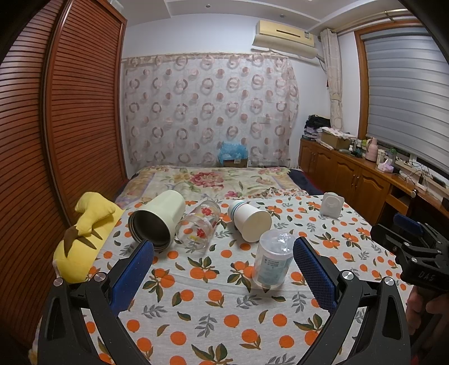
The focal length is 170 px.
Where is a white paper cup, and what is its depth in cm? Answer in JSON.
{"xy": [251, 221], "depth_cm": 32.0}
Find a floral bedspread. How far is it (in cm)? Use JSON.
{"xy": [197, 184], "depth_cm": 127.8}
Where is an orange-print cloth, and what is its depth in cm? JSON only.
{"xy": [198, 308], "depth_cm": 20.5}
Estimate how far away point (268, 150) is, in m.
2.261
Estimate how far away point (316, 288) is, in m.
0.072
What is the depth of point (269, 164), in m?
2.317
